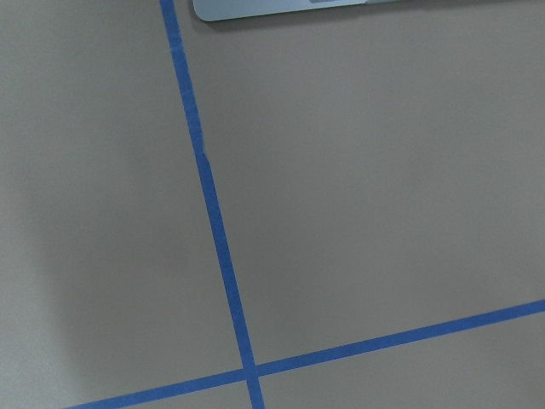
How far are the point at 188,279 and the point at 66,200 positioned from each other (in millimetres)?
112

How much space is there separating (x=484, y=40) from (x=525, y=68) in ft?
0.133

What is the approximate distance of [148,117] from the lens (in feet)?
0.992

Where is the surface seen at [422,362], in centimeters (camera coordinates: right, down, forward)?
(12.4, 12.9, 32.5)

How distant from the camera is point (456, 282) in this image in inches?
12.67

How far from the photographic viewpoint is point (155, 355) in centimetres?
31.6

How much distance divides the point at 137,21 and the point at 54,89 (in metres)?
0.081

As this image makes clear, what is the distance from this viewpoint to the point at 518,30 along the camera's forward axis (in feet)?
1.017

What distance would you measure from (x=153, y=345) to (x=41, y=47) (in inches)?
9.63

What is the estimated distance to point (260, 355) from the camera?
12.57 inches

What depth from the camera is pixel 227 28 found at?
300 millimetres

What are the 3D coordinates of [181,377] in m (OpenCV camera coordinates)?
(-0.073, 0.138, 0.318)

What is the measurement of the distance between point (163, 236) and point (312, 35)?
193 millimetres

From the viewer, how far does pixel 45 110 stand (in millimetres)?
299

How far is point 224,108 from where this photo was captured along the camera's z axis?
0.998ft

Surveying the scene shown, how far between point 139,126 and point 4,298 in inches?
6.76

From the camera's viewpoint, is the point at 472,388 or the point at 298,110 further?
the point at 472,388

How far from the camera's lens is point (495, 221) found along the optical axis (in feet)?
1.049

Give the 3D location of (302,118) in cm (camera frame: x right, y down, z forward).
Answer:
(2.3, -6.9, 30.7)

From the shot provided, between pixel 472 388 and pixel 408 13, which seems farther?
pixel 472 388

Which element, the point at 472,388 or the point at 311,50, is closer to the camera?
the point at 311,50
